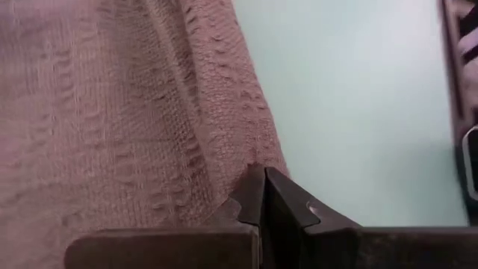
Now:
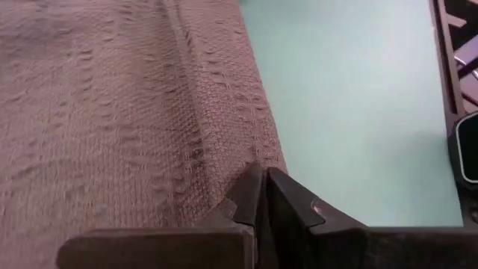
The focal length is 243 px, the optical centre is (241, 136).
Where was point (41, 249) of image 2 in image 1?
out of view
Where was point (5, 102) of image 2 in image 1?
out of view
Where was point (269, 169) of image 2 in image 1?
on the gripper
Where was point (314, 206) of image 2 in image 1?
on the gripper
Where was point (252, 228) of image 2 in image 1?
on the gripper
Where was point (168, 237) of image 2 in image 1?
on the gripper
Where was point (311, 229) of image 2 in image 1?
on the gripper
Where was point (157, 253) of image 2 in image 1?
on the gripper
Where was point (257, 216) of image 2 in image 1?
on the gripper
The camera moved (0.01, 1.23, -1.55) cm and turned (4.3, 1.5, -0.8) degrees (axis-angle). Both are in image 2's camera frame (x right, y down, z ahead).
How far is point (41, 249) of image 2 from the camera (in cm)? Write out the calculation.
In image 1: out of view, so can't triangulate
Depth by eye ≈ 8.6 cm
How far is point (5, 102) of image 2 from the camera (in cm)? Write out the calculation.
In image 1: out of view, so can't triangulate
Depth by eye ≈ 10.4 cm
